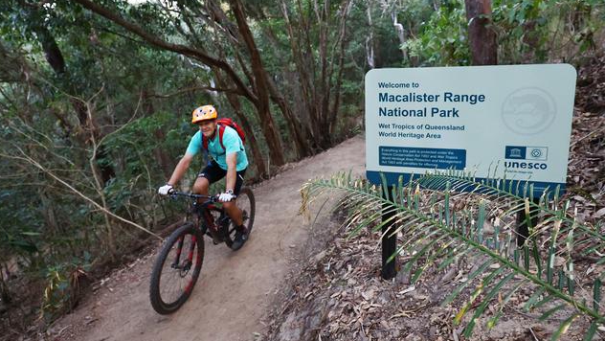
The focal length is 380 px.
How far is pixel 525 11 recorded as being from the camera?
4.03 meters

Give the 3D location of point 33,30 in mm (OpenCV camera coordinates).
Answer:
(-4307, -2242, 6132)

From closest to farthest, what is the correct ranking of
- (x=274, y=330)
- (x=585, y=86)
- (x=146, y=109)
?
1. (x=274, y=330)
2. (x=585, y=86)
3. (x=146, y=109)

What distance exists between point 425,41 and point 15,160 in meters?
6.76

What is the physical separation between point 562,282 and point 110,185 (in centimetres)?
618

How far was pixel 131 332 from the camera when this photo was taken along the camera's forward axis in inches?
147

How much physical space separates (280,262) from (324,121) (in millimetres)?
8063

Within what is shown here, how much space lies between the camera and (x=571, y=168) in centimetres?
356

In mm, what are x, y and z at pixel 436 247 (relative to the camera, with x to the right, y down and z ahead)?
(980, 561, 2778)

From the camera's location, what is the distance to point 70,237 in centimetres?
618

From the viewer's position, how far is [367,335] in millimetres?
2430

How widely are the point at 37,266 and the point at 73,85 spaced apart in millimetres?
3181

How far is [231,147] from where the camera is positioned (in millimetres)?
3936

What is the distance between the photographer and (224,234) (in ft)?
14.7

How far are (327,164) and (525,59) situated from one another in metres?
4.07

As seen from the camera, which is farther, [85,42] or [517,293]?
[85,42]

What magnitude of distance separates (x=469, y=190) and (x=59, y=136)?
7.76m

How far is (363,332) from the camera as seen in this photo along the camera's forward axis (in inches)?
96.9

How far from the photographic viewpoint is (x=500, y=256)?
4.33 feet

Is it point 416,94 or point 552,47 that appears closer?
point 416,94

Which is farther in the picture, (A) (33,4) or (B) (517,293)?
(A) (33,4)

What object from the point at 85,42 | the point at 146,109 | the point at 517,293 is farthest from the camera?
the point at 146,109

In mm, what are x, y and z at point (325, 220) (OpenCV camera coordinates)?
(305, 651, 4952)
